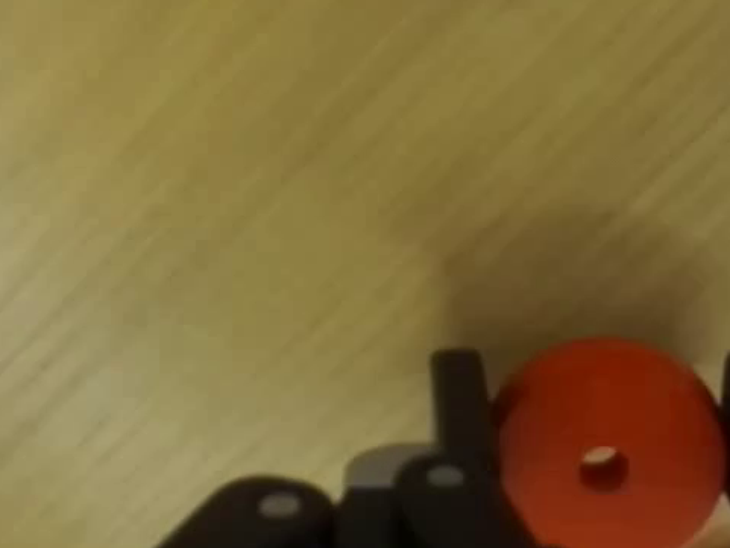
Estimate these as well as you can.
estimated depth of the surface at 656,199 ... 17.0 centimetres
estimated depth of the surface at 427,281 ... 17.5 centimetres
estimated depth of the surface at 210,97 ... 16.3 centimetres
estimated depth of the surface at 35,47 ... 16.0 centimetres
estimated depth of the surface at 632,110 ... 16.4 centimetres
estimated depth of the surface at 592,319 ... 17.8 centimetres
